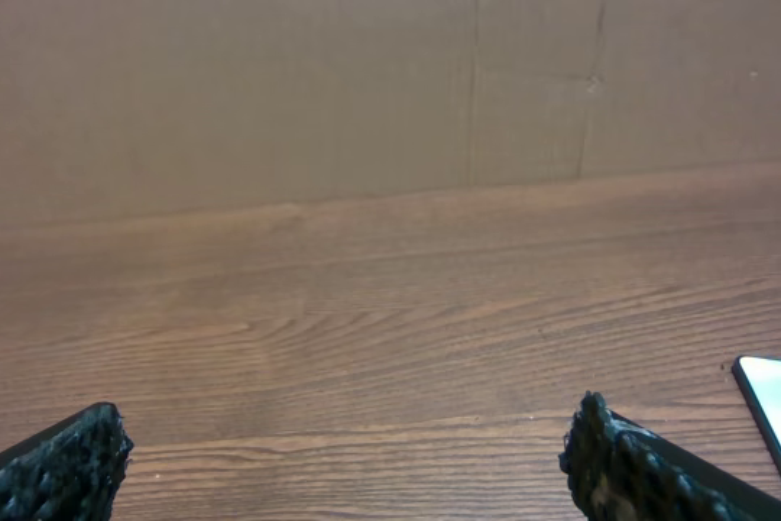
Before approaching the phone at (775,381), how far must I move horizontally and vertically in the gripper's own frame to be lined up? Right 10.3 in, down 4.8 in
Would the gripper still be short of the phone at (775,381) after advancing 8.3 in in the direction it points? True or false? False
